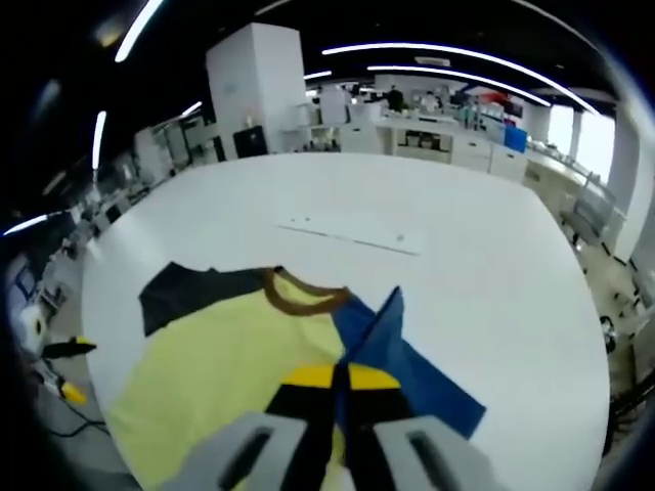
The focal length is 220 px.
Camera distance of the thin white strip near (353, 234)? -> approximately 40.3 cm
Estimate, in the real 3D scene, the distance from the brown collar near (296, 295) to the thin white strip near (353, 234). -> approximately 16.8 cm
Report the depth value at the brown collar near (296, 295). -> approximately 30.1 cm
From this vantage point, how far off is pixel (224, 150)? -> approximately 268.5 cm
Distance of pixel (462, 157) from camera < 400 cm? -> yes
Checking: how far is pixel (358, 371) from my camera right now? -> approximately 9.7 cm
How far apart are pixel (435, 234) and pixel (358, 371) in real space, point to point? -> approximately 35.6 cm
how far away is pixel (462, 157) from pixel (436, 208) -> approximately 178.7 cm
